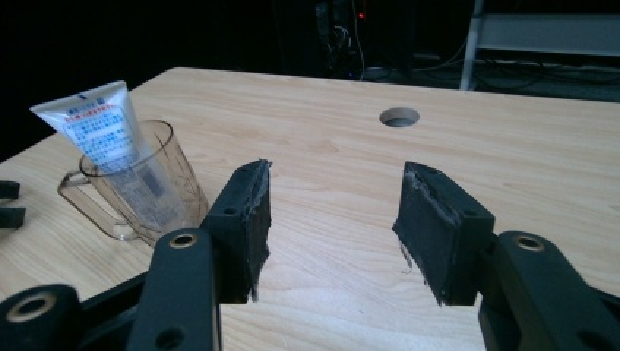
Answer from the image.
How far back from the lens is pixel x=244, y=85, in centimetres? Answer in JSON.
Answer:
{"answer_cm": 56.3}
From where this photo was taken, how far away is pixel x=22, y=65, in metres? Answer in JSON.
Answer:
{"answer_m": 0.772}
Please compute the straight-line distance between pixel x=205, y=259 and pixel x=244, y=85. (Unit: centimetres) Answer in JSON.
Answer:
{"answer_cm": 53.7}
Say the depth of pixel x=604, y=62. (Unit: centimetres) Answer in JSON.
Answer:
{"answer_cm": 154.0}
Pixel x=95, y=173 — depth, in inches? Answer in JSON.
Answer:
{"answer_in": 10.2}
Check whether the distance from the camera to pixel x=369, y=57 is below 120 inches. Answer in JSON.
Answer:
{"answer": true}
